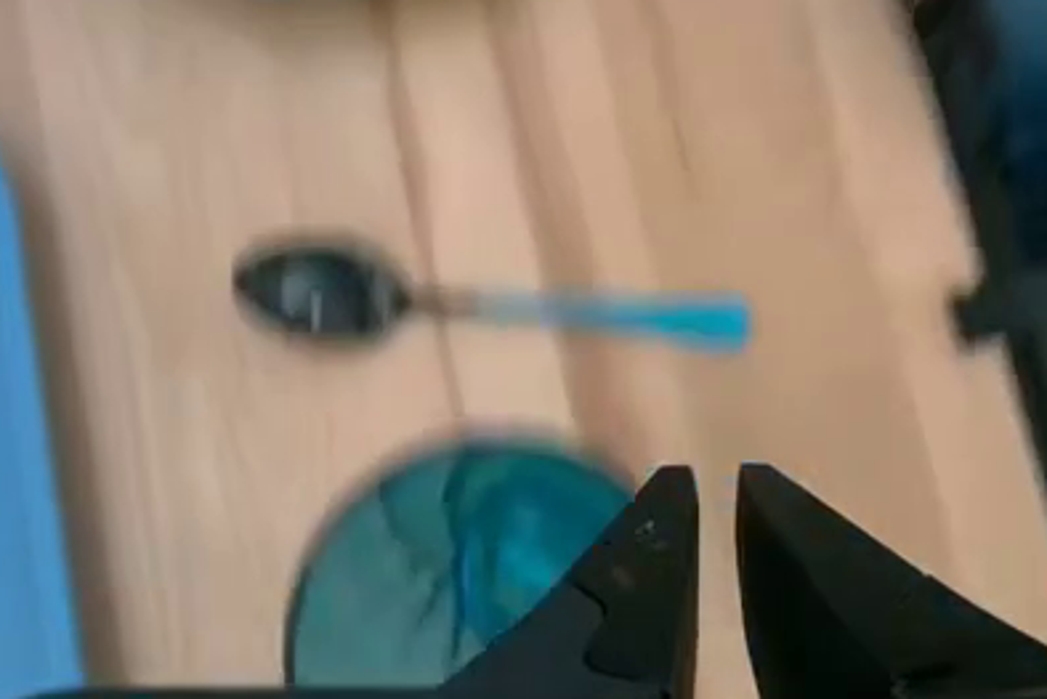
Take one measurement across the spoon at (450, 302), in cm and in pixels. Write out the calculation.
True size ≈ 20.3 cm
Edge pixels: (234, 279), (749, 336)
Size in the image = √((749 - 234)² + (336 - 279)²) = 518 px
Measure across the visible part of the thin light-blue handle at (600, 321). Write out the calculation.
True size ≈ 10.7 cm
Edge pixels: (490, 320), (750, 323)
Size in the image = √((750 - 490)² + (323 - 320)²) = 260 px
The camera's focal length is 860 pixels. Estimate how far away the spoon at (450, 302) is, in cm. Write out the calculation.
Depth = focal length · true size / size in the image = 860 · 20.3 / 518 = 33.7 cm
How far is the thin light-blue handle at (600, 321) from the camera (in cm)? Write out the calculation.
Depth = focal length · true size / size in the image = 860 · 10.7 / 260 = 35.4 cm
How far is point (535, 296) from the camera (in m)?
0.354
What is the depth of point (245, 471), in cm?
33.9
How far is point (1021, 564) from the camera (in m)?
0.351
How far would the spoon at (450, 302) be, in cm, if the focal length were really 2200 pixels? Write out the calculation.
Depth = focal length · true size / size in the image = 2200 · 20.3 / 518 = 86.2 cm
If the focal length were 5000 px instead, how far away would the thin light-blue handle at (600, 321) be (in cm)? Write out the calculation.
Depth = focal length · true size / size in the image = 5000 · 10.7 / 260 = 205.8 cm
